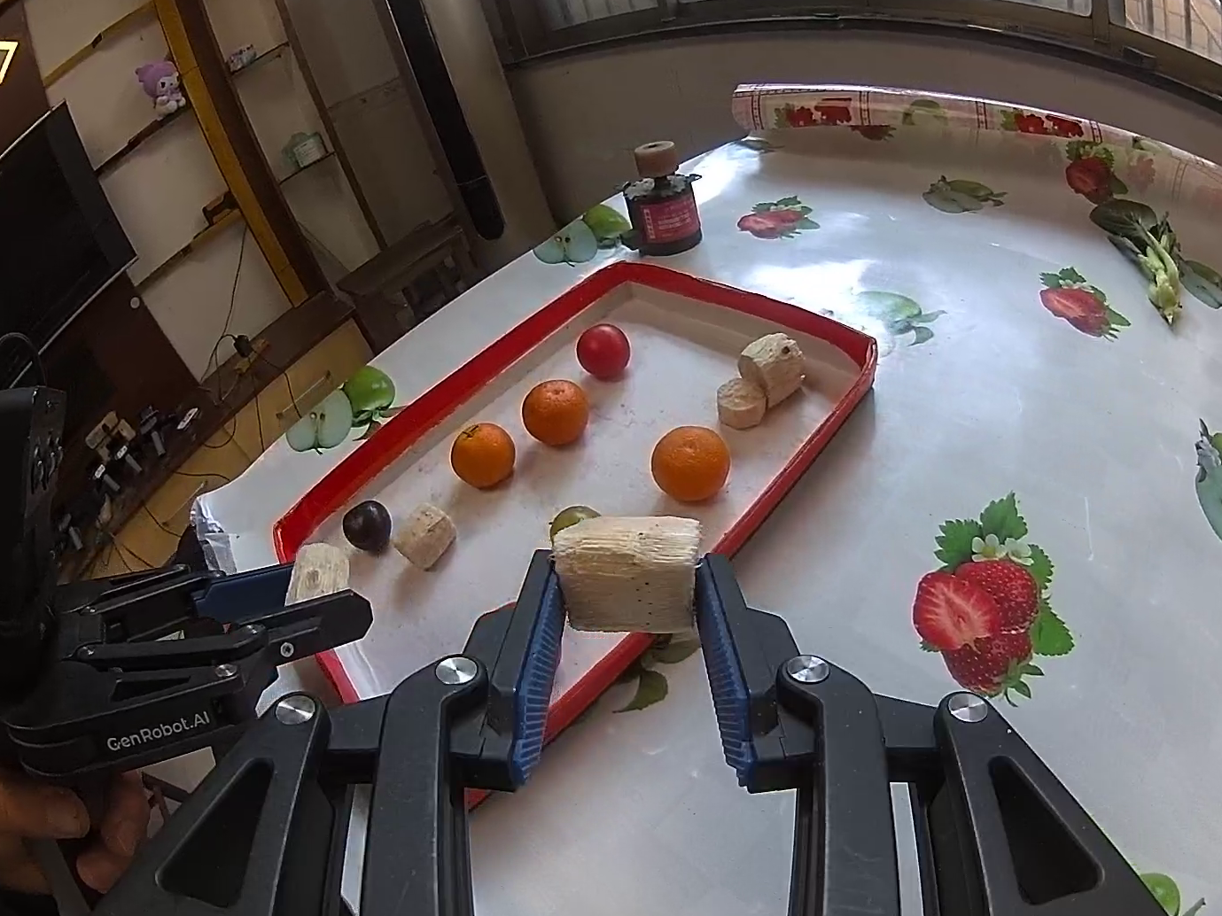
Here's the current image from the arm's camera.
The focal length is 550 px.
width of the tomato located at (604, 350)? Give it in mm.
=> The tomato located at (604, 350): about 32 mm.
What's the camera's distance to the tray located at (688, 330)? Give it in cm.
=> Somewhere near 34.6 cm.
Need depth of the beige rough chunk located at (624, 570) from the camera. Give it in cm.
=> Looks like 10.8 cm.
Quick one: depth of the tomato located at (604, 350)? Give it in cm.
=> Approximately 31.6 cm.
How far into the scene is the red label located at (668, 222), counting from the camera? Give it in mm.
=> It's 418 mm away.
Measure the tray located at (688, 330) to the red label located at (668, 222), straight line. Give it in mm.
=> Just about 126 mm.
